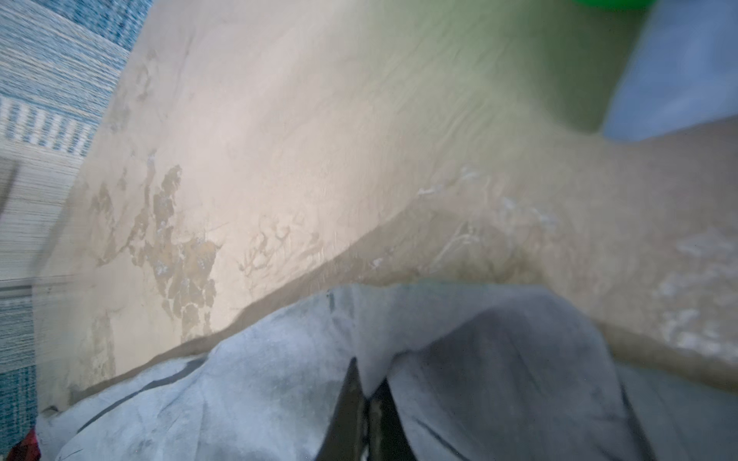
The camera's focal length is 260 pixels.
Depth-wise, of the spot at pixel <271, 78> and the spot at pixel <320, 336>, the nearer is the spot at pixel <320, 336>.
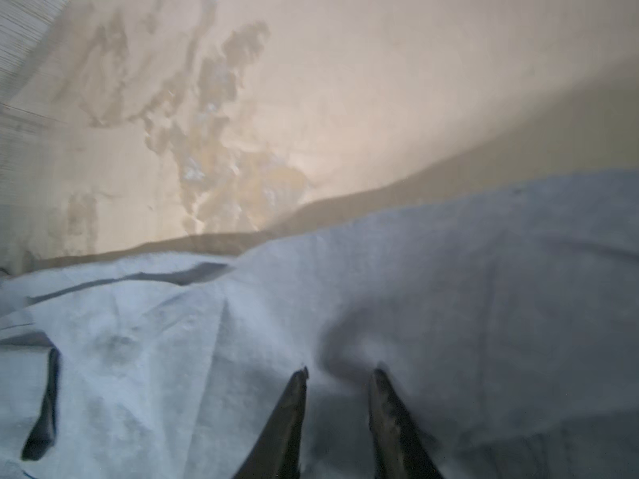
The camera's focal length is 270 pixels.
Depth-wise, of the spot at pixel <164, 48> and the spot at pixel <225, 280>, the nearer is the spot at pixel <225, 280>.
